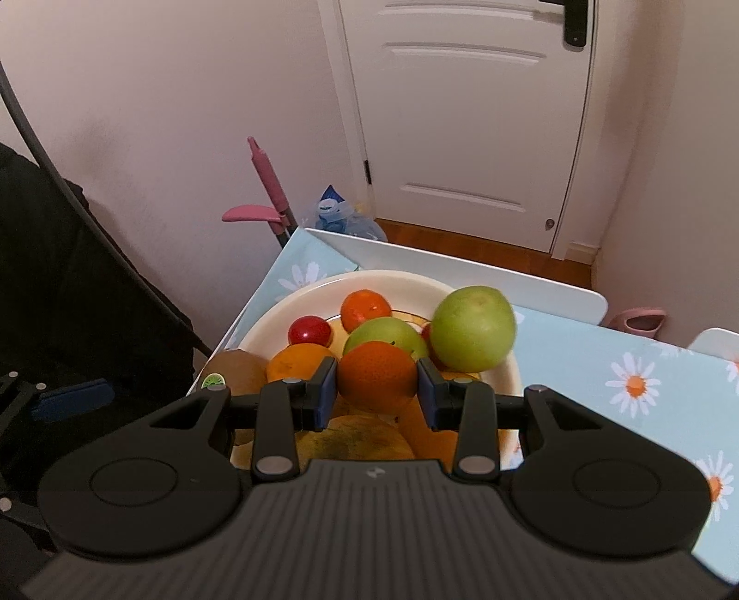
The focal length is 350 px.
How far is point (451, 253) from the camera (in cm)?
135.6
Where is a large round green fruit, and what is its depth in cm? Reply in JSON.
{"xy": [473, 323], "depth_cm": 18.5}
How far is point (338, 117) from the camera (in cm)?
115.8
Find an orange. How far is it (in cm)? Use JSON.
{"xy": [378, 380], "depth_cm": 12.4}
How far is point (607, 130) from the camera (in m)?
0.803
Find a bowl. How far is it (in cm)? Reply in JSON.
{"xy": [414, 297], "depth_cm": 26.7}
